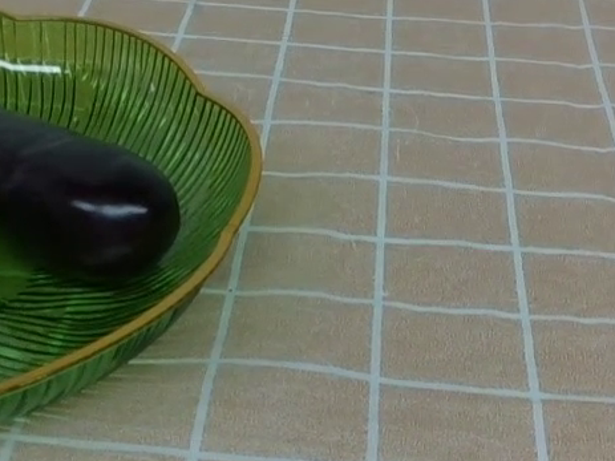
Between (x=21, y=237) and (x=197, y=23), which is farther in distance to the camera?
(x=197, y=23)

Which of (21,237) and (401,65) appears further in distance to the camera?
(401,65)

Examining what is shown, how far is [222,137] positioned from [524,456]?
0.15m

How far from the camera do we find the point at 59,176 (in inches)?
14.68

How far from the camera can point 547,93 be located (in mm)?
540

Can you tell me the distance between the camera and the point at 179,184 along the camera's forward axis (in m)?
0.41

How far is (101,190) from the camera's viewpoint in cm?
36.8

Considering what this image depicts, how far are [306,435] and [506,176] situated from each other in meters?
0.18

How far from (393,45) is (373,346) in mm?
232

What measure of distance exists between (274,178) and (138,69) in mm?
65

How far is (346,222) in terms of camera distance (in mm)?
439

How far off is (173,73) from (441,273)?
0.12 metres

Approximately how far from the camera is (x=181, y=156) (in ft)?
1.38

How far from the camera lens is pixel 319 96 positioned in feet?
1.72

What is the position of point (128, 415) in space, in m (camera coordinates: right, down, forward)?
(-0.051, 0.053, 0.343)

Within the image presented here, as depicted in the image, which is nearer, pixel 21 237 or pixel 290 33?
pixel 21 237

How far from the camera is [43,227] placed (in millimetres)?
374

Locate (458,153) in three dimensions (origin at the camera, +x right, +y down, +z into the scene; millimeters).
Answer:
(62, -31, 489)

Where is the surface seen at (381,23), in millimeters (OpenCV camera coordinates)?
(37, -102, 597)

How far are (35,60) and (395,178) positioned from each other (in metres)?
0.14

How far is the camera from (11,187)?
38.1 centimetres
